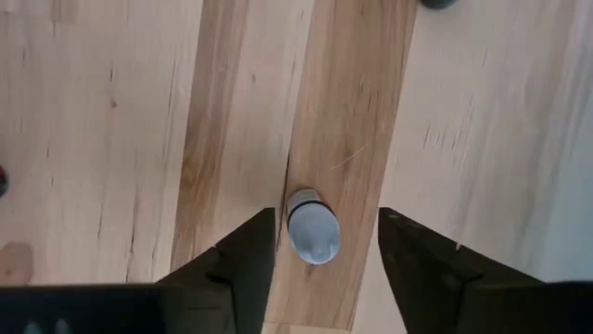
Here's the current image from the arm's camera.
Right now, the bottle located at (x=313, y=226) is 12 millimeters from the gripper tips.
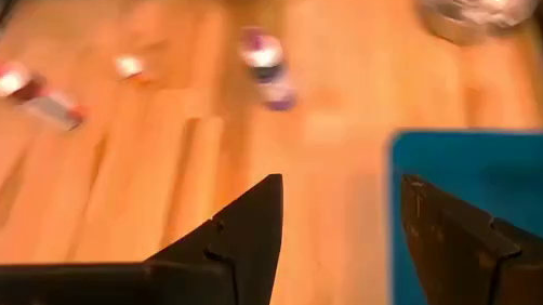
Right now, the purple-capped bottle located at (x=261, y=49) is 230 millimeters from the gripper tips.
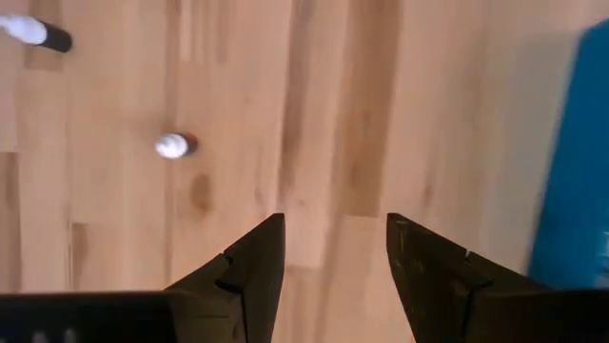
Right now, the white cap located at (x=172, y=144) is 163 millimeters from the gripper tips.
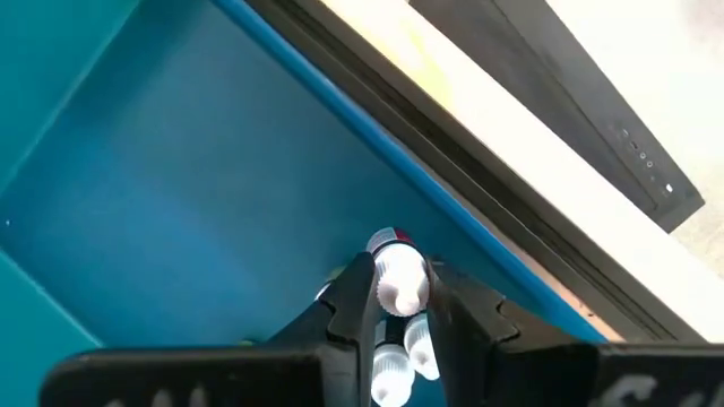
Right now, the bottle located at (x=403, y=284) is 16 millimeters from the gripper tips.
